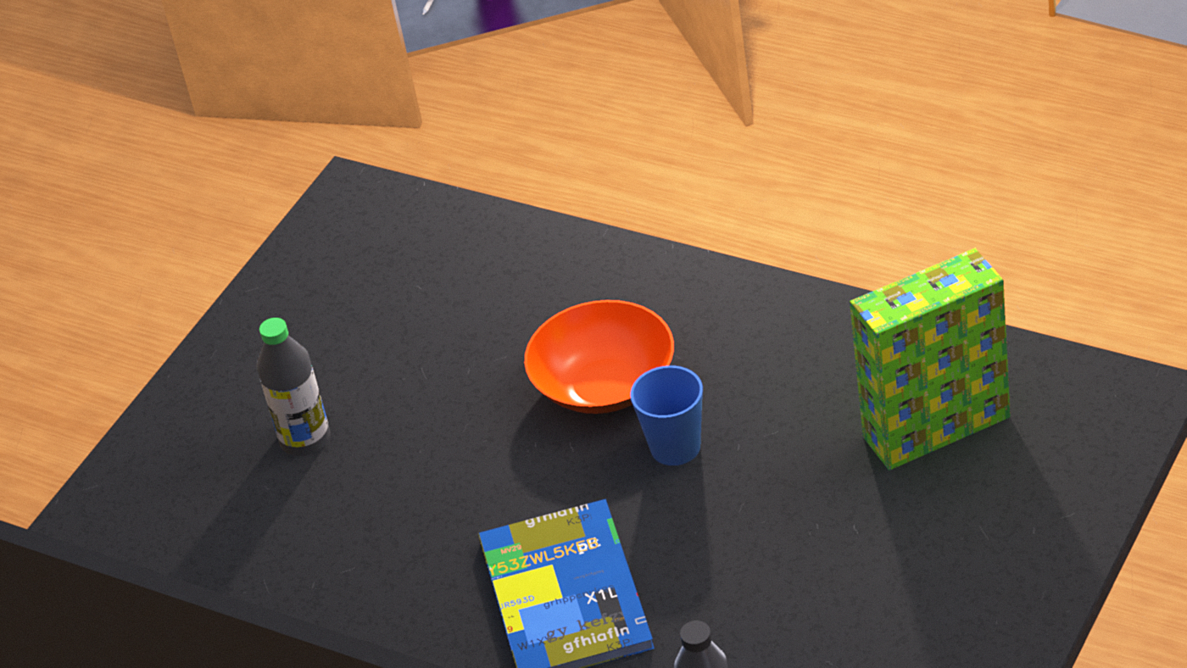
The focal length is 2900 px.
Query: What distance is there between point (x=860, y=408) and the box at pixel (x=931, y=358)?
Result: I get 0.4 feet.
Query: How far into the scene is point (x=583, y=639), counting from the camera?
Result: Maybe 10.1 feet.
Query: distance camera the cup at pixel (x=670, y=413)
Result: Somewhere near 10.8 feet.
